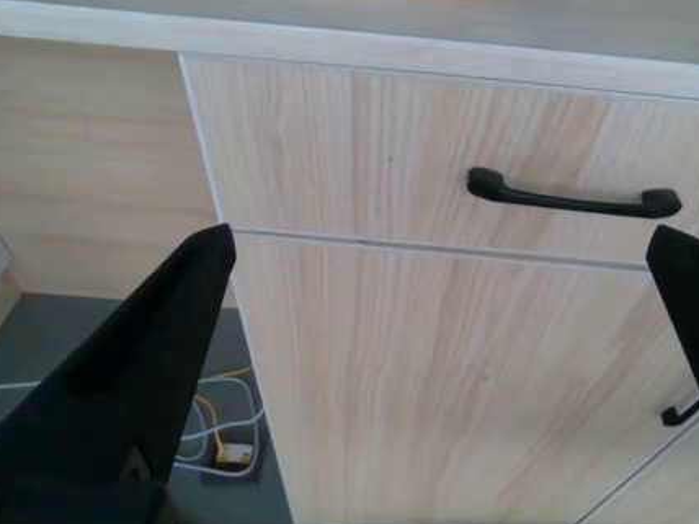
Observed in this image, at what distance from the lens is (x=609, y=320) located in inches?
15.53

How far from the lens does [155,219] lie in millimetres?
1107

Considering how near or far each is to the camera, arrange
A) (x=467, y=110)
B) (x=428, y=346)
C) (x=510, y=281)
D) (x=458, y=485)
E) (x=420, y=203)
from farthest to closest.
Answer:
1. (x=458, y=485)
2. (x=428, y=346)
3. (x=510, y=281)
4. (x=420, y=203)
5. (x=467, y=110)

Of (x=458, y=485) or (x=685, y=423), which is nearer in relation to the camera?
(x=685, y=423)

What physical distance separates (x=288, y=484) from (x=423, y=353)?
417mm

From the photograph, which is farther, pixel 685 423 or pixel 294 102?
pixel 685 423

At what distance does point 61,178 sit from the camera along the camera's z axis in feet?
3.46

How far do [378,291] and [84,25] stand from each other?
9.28 inches

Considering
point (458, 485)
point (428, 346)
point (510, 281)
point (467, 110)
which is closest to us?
point (467, 110)

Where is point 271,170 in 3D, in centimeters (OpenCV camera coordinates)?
(-4.4, -5.3, 31.8)

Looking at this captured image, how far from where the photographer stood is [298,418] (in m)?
0.59

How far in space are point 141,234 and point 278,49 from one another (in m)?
0.97

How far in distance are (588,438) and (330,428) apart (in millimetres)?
280

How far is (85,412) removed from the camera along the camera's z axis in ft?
0.26

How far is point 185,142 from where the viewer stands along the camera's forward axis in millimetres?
952

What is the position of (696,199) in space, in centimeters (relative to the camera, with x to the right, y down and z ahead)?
(20.2, -3.6, 29.6)

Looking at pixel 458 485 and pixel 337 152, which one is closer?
pixel 337 152

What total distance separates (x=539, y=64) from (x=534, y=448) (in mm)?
477

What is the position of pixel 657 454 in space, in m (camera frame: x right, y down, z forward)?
(0.346, 0.217, 0.575)

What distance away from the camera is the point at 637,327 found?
0.40 metres

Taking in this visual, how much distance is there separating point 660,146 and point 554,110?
64mm

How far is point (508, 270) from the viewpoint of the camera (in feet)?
1.19

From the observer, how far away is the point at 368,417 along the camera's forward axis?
1.858 feet
